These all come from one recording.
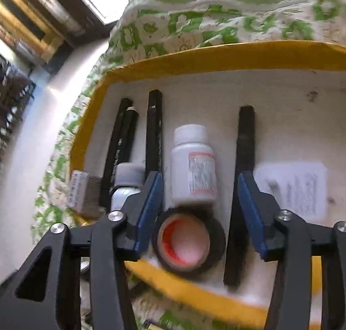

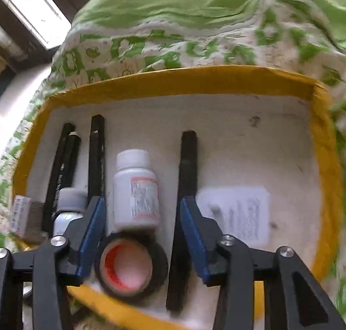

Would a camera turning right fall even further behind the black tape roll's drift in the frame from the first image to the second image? yes
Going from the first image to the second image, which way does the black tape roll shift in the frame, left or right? left
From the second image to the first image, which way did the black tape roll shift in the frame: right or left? right
